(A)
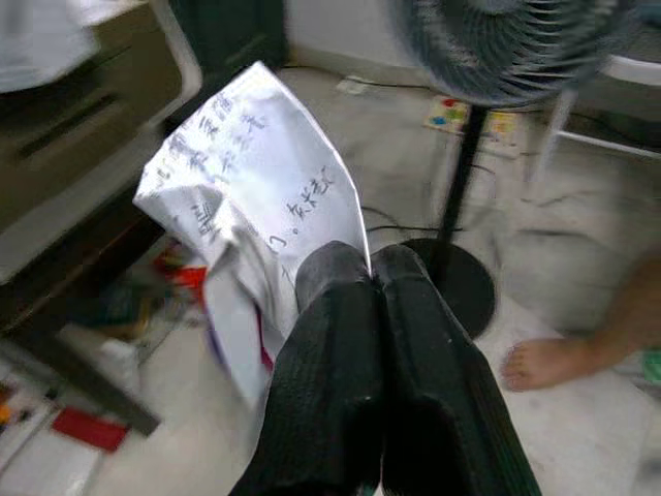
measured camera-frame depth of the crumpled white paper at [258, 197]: 12.5 cm.
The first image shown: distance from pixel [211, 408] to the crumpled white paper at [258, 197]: 82.3 cm.
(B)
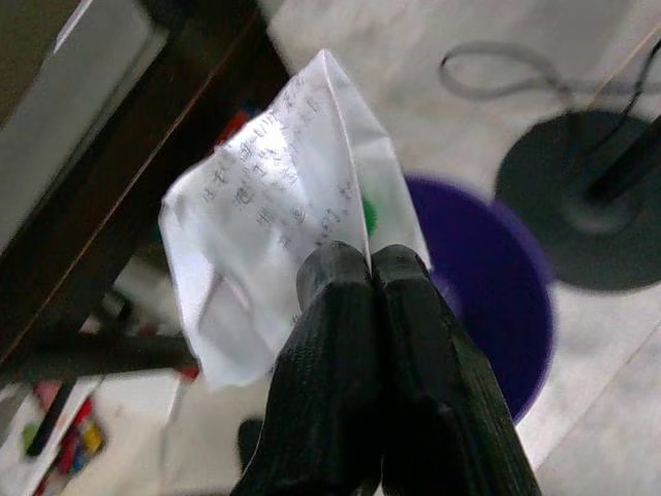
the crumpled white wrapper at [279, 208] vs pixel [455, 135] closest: The crumpled white wrapper at [279, 208].
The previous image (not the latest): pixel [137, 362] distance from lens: 88.5 cm.
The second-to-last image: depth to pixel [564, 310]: 94.8 cm.
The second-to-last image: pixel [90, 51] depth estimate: 41.3 cm.
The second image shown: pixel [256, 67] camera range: 38.3 cm.
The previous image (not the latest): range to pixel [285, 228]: 12.3 cm.
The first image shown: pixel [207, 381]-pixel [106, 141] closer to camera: Pixel [106, 141].
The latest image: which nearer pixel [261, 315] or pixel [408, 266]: Pixel [408, 266].
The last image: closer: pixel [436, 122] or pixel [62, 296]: Pixel [62, 296].
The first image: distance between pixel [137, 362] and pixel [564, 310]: 94.7 cm.
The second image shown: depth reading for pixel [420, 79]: 78.5 cm.
